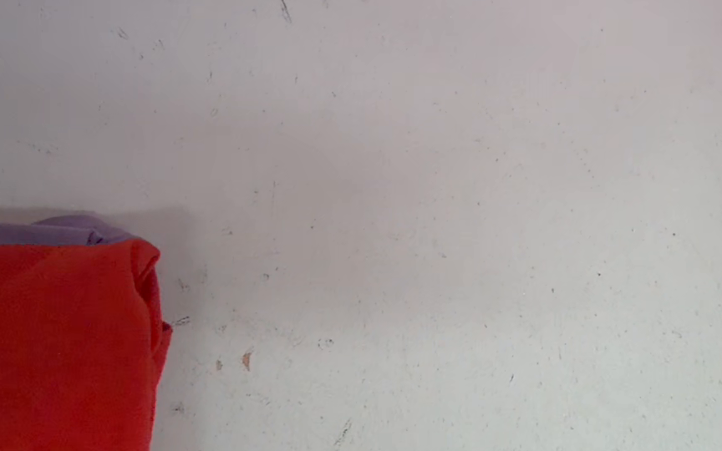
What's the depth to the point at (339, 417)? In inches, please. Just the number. 11.5
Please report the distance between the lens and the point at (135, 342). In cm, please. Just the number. 24.4
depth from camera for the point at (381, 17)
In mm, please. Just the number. 379
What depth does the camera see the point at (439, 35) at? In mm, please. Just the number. 381
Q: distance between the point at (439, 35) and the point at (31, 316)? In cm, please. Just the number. 26.7
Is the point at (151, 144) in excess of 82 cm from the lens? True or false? false
